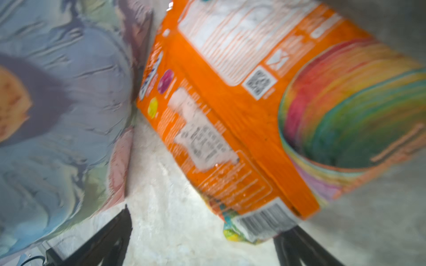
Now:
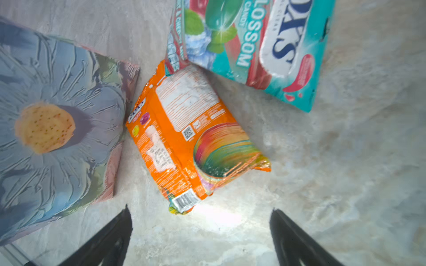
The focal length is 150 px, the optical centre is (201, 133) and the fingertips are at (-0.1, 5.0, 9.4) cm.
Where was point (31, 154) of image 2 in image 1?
out of view
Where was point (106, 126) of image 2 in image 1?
[101, 104]
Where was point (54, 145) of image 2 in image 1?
out of view
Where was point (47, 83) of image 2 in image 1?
out of view
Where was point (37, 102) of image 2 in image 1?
out of view
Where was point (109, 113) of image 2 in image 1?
[103, 80]
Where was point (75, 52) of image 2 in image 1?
out of view
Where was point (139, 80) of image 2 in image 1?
[152, 31]
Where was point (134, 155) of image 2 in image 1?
[149, 146]
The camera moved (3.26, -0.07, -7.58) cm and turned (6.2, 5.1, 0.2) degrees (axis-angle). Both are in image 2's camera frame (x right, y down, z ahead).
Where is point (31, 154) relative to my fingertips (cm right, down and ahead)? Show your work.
Match in image 1: out of view, so can't triangulate
Estimated depth ≈ 11.1 cm
Right of the camera = (x - centre x) * depth / focal length = (31 - 201) * 11.1 / 150 = -12.6 cm
Down from the camera = (y - centre y) * depth / focal length = (154 - 133) * 11.1 / 150 = 1.6 cm
From the fingertips = (right, down, depth) - fingertips = (-12.6, 1.6, 11.1) - (-0.1, 5.0, 9.4) = (-12.5, -3.4, 1.7) cm
Between the fingers? no
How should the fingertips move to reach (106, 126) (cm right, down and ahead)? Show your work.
Match in image 1: (101, 104)
Lens distortion: small
Without the rotation = (101, 104) rotated by (-6.2, -5.1, -0.2) degrees = (82, 120)
Disparity in x = 82 - 106 = -24 px
Pixels from centre = 82 - 201 = -119 px
Depth = (focal length * move right - pixels from centre * move ahead) / disparity = (150 * 3.26 - (-119) * (-7.58)) / (-24) = (489 - 902.02) / (-24) = -413.02 / (-24) = 17.2 cm
Right of the camera = (x - centre x) * depth / focal length = (106 - 201) * 17.2 / 150 = -10.9 cm
Down from the camera = (y - centre y) * depth / focal length = (126 - 133) * 17.2 / 150 = -0.8 cm
From the fingertips = (right, down, depth) - fingertips = (-10.9, -0.8, 17.2) - (-0.1, 5.0, 9.4) = (-10.8, -5.8, 7.8) cm
Between the fingers? no
